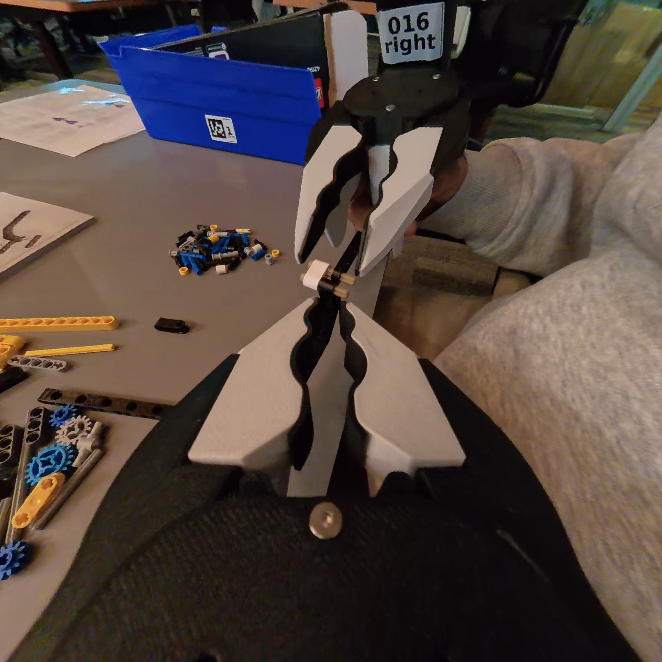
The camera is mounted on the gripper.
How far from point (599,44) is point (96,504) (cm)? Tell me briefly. Measured in 3D, the distance from point (96,504) to point (599,44) is 475.7 cm.
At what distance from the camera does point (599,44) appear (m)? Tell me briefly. The distance between the lens and point (599,44) is 2.722 m.
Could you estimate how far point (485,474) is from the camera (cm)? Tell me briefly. Looking through the camera, point (485,474) is about 6.2 cm away.
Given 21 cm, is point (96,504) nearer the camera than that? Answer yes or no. Yes
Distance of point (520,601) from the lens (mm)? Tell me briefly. In this image, the depth of point (520,601) is roughly 41 mm.
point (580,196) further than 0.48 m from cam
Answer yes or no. No
